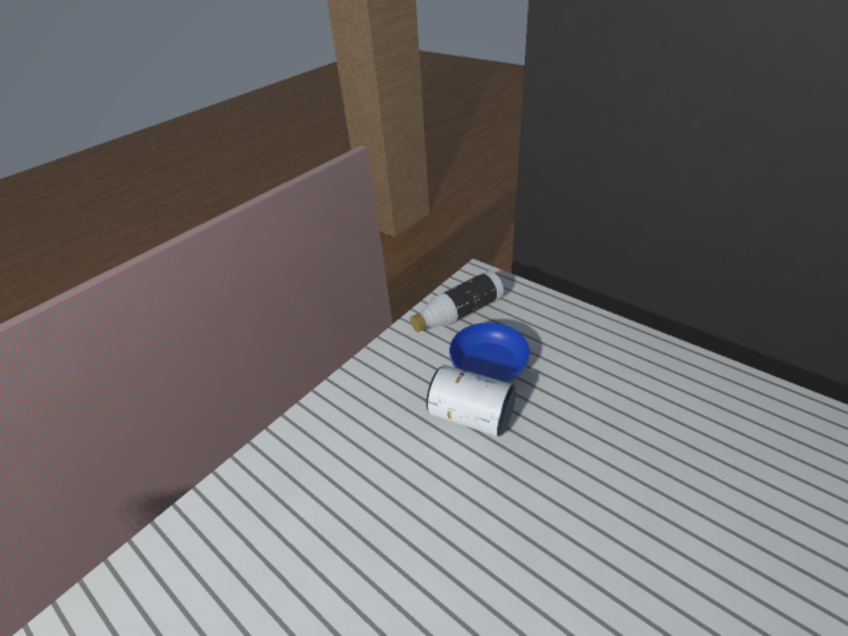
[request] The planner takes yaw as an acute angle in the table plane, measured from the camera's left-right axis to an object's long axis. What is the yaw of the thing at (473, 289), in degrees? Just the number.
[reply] 35
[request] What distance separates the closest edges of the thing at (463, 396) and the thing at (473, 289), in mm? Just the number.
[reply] 117
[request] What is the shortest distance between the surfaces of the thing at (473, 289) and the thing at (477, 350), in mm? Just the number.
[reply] 41
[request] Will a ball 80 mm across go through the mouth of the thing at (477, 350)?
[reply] yes
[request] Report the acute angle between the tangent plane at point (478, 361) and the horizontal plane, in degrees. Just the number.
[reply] 0
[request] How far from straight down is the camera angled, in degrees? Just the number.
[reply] 49
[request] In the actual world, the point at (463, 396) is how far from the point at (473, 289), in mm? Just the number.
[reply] 253
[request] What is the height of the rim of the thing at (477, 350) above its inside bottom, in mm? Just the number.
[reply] 29
